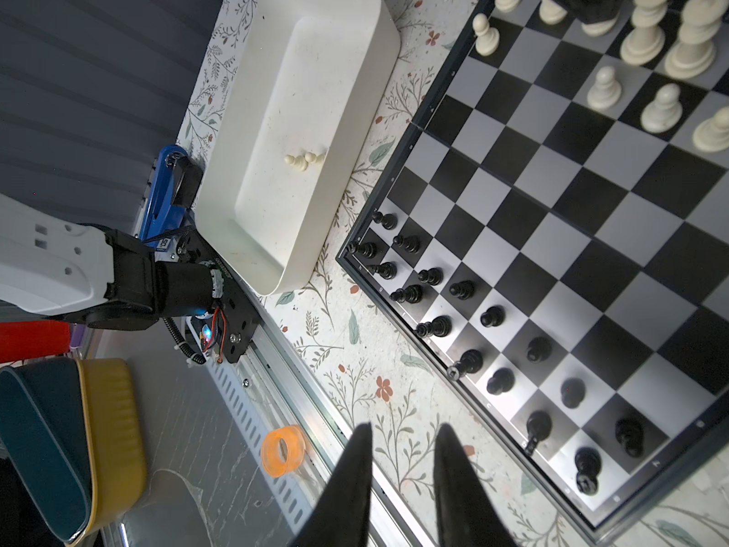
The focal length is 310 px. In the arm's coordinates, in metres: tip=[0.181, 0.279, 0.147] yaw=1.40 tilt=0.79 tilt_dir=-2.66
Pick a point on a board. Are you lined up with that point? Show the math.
Board: pixel (676, 268)
Where the gripper would land if lowered straight down: (489, 380)
Gap right in the image: about 0.091 m
Gap up in the image: about 0.055 m
Image right, in the arm's axes = (cos(yaw), sin(yaw)) = (cos(1.40), sin(1.40)) = (0.170, 0.985)
Image up, in the arm's axes = (-sin(yaw), cos(yaw)) = (-0.985, 0.170)
Move = gap right * image right + gap up * image up = 0.091 * (0.170, 0.985) + 0.055 * (-0.985, 0.170) = (-0.039, 0.099) m
Goal = tip + move = (0.181, 0.279) + (-0.039, 0.099) = (0.142, 0.378) m
Distance to move = sqrt((-0.039)^2 + 0.099^2) = 0.106 m
Lined up (within 0.02 m)? 0.106 >= 0.02, so no
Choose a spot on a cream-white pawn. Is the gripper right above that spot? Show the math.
Cream-white pawn: pixel (716, 133)
Where the gripper would land if lowered straight down: (489, 380)
Gap right in the image: about 0.108 m
Gap up in the image: about 0.111 m
Image right, in the arm's axes = (cos(yaw), sin(yaw)) = (cos(1.40), sin(1.40)) = (0.170, 0.985)
Image up, in the arm's axes = (-sin(yaw), cos(yaw)) = (-0.985, 0.170)
Move = gap right * image right + gap up * image up = 0.108 * (0.170, 0.985) + 0.111 * (-0.985, 0.170) = (-0.091, 0.125) m
Goal = tip + move = (0.181, 0.279) + (-0.091, 0.125) = (0.090, 0.404) m
Distance to move = sqrt((-0.091)^2 + 0.125^2) = 0.155 m
Lined up (within 0.02 m)? 0.155 >= 0.02, so no
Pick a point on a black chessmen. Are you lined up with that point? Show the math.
Black chessmen: pixel (588, 462)
Where the gripper would land if lowered straight down: (489, 380)
Gap right in the image: about 0.046 m
Gap up in the image: about -0.038 m
Image right, in the arm's axes = (cos(yaw), sin(yaw)) = (cos(1.40), sin(1.40)) = (0.170, 0.985)
Image up, in the arm's axes = (-sin(yaw), cos(yaw)) = (-0.985, 0.170)
Move = gap right * image right + gap up * image up = 0.046 * (0.170, 0.985) + (-0.038) * (-0.985, 0.170) = (0.045, 0.039) m
Goal = tip + move = (0.181, 0.279) + (0.045, 0.039) = (0.226, 0.318) m
Distance to move = sqrt(0.045^2 + 0.039^2) = 0.060 m
Lined up (within 0.02 m)? 0.060 >= 0.02, so no
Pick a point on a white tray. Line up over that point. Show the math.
White tray: pixel (320, 52)
Where the gripper would land if lowered straight down: (489, 380)
Gap right in the image: about -0.175 m
Gap up in the image: about 0.295 m
Image right, in the arm's axes = (cos(yaw), sin(yaw)) = (cos(1.40), sin(1.40)) = (0.170, 0.985)
Image up, in the arm's axes = (-sin(yaw), cos(yaw)) = (-0.985, 0.170)
Move = gap right * image right + gap up * image up = -0.175 * (0.170, 0.985) + 0.295 * (-0.985, 0.170) = (-0.320, -0.122) m
Goal = tip + move = (0.181, 0.279) + (-0.320, -0.122) = (-0.139, 0.157) m
Distance to move = sqrt((-0.320)^2 + (-0.122)^2) = 0.342 m
Already lined up (within 0.02 m)? 0.342 >= 0.02, so no
